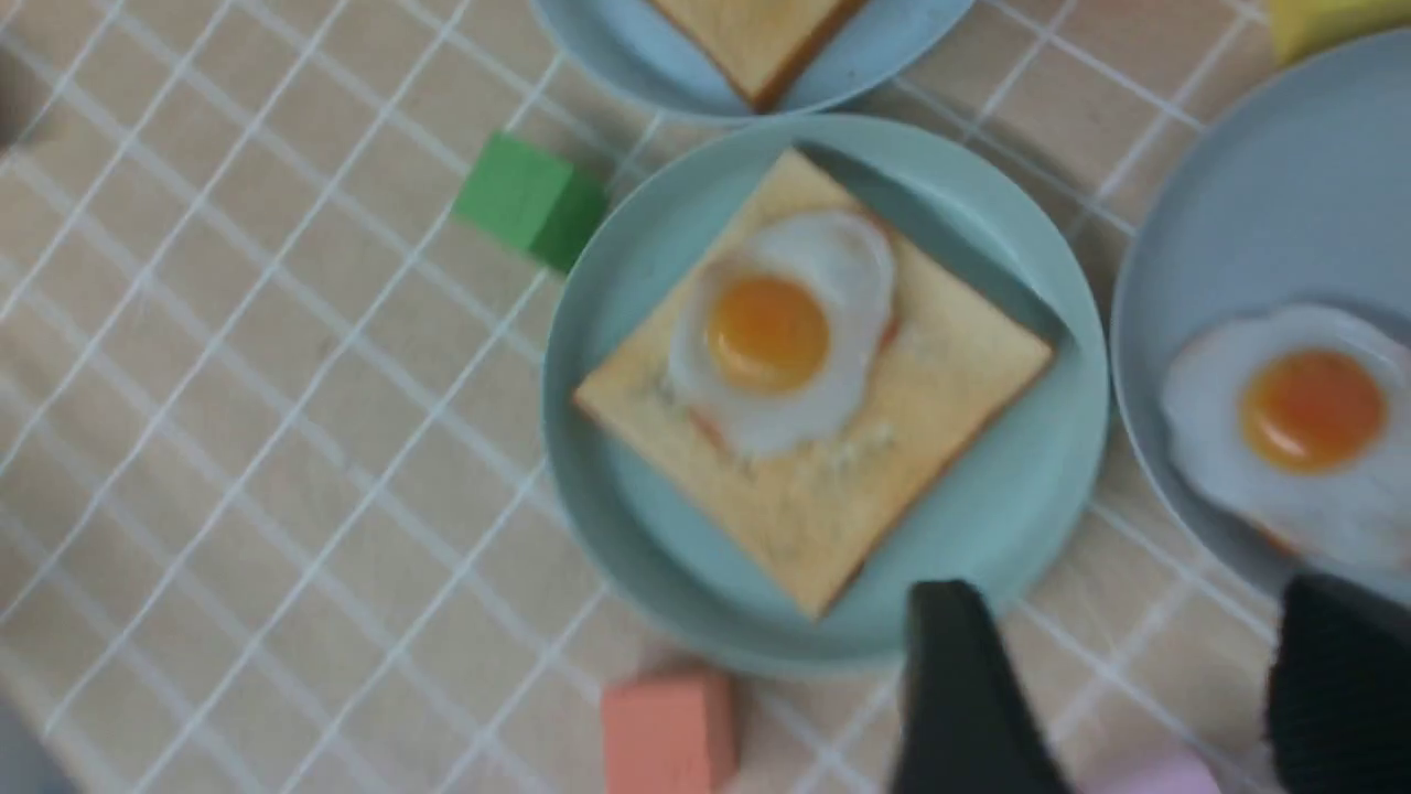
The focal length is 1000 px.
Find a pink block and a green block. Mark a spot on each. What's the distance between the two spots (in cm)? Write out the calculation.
Pink block: at (668, 715), depth ≈ 31.1 cm
Green block: at (531, 200), depth ≈ 34.2 cm
Difference across the image ≈ 17.4 cm
Depth difference = 34.2 - 31.1 = 3.1 cm
Total distance = sqrt(difference across the image^2 + depth difference^2) = sqrt(17.4^2 + 3.1^2) = 17.7 cm
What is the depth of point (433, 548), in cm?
37.4
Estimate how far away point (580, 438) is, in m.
0.356
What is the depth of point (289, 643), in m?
0.384
